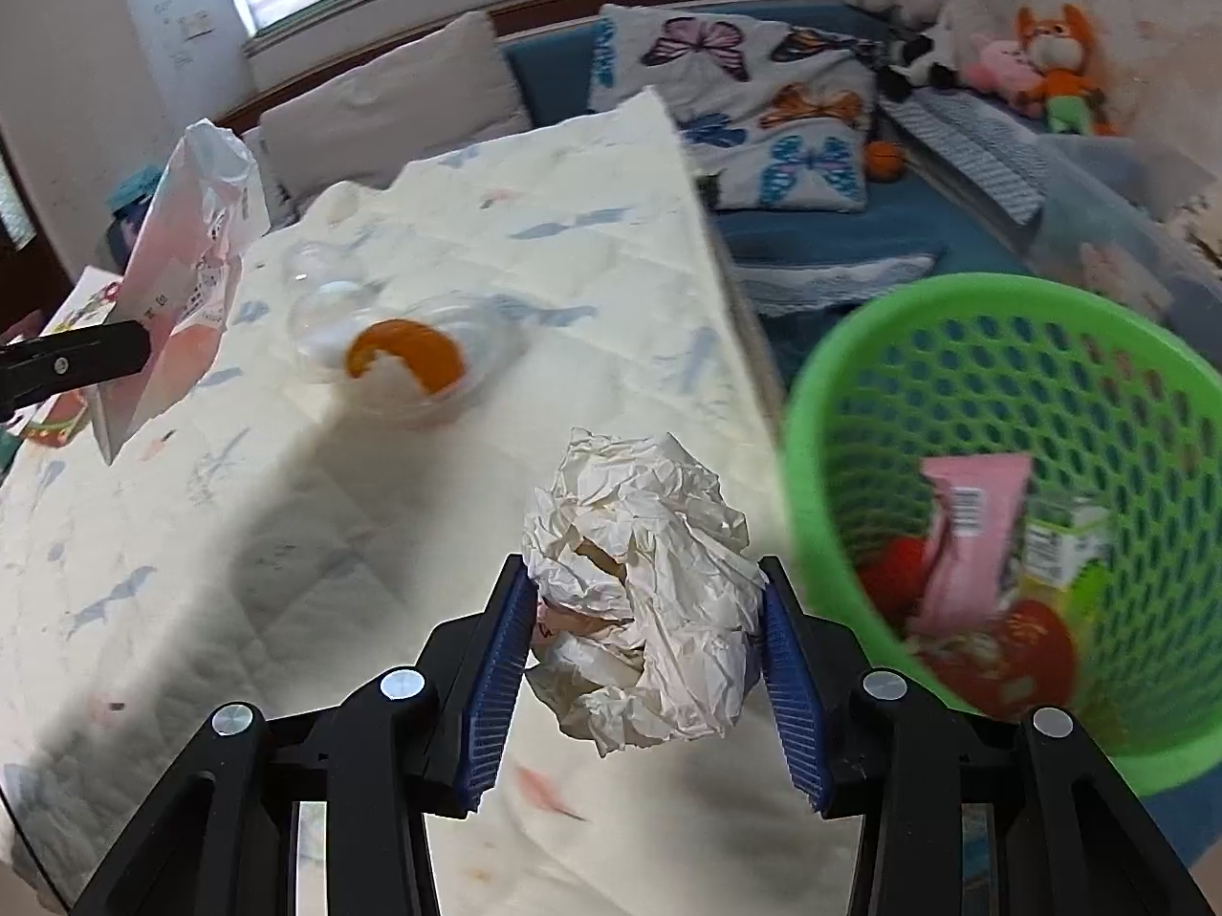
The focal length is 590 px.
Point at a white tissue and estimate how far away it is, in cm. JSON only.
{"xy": [661, 662], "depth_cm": 9.6}
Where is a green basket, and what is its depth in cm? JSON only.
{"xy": [952, 363], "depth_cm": 30.4}
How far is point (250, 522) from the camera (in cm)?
25.3
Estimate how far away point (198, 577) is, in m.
0.232
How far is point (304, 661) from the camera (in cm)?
19.6
